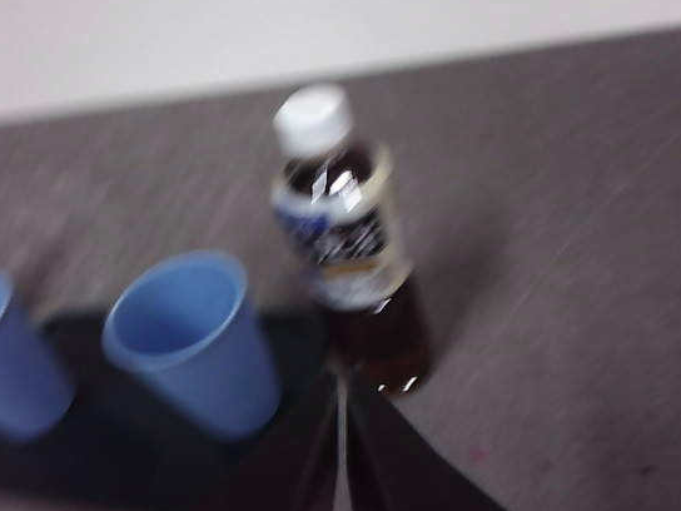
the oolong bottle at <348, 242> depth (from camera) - 261 mm
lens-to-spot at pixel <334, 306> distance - 307 mm
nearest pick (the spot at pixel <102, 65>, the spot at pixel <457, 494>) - The spot at pixel <457, 494>
